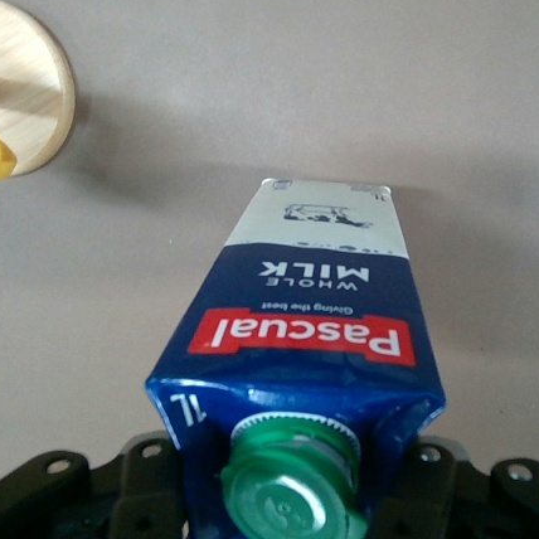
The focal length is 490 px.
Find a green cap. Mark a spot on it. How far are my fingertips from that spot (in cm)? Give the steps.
Where the fingertips would meet: pixel (303, 426), depth ≈ 16.4 cm
Green cap: pixel (289, 479), depth ≈ 10.2 cm
Ahead = object depth - fingertip depth = 10.2 - 16.4 = -6.2 cm
Right of the fingertips ≈ 0.1 cm
Down from the fingertips ≈ -1.3 cm
Straight-line distance = sqrt(ahead^2 + right^2 + down^2) = sqrt((-6.2)^2 + 0.1^2 + (-1.3)^2) = 6.3 cm
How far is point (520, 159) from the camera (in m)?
0.37
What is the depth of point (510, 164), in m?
0.37
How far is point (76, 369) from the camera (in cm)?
41.6
